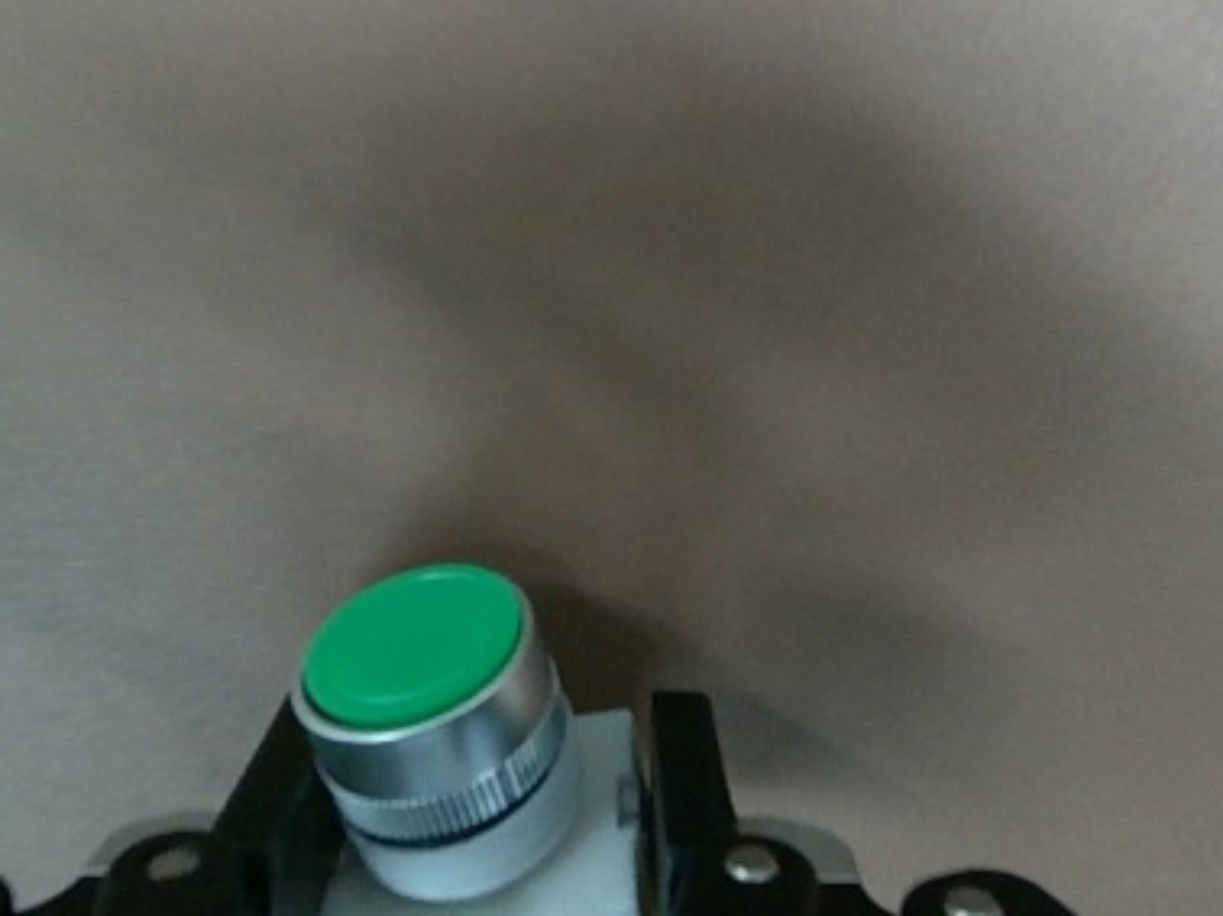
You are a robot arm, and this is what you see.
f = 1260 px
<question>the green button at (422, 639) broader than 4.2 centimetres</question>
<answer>no</answer>
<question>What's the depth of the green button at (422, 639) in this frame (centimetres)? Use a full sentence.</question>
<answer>The estimated depth of the green button at (422, 639) from the camera is 14.0 centimetres.</answer>
